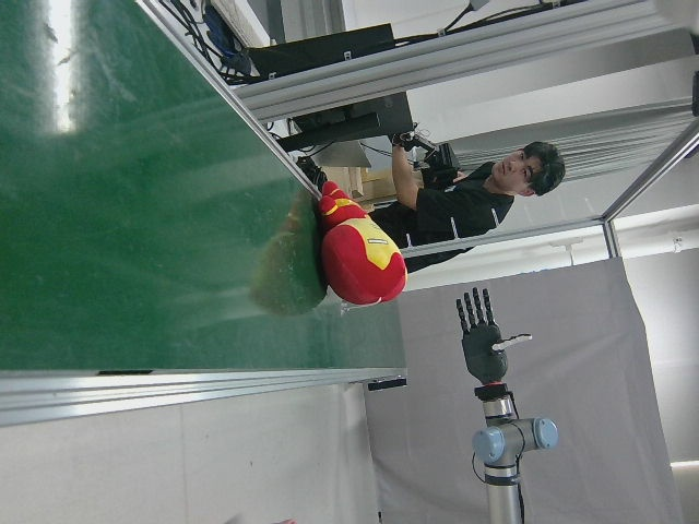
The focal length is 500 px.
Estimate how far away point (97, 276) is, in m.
0.258
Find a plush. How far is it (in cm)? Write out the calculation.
Pixel: (365, 270)
Edge pixels: (321, 222), (393, 297)
Span in pixels = sqrt((393 - 321)^2 + (297 - 222)^2) = 104 px
True span ≈ 15.5 cm
Distance = focal length * true span / span in pixels = 500 * 15.5 / 104 = 74.5 cm
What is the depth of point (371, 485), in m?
1.708
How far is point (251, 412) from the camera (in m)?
0.885
